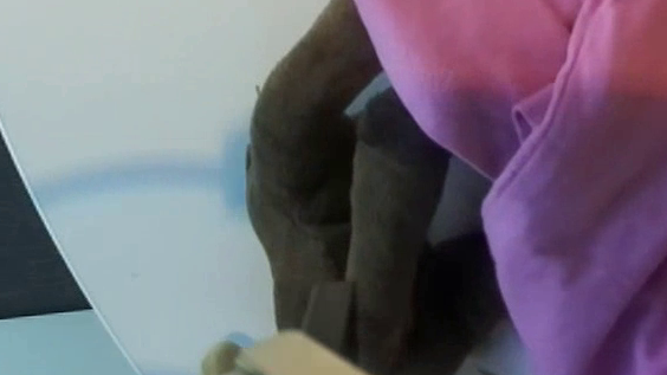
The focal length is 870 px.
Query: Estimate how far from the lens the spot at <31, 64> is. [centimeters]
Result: 32.3 centimeters.
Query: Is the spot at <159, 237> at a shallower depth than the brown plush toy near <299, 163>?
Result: No.
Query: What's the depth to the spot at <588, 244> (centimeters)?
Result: 21.8 centimeters.
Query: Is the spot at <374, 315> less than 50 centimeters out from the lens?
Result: Yes.
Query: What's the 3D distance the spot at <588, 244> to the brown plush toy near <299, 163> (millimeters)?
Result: 96 millimeters.
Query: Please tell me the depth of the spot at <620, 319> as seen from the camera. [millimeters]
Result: 231 millimeters.
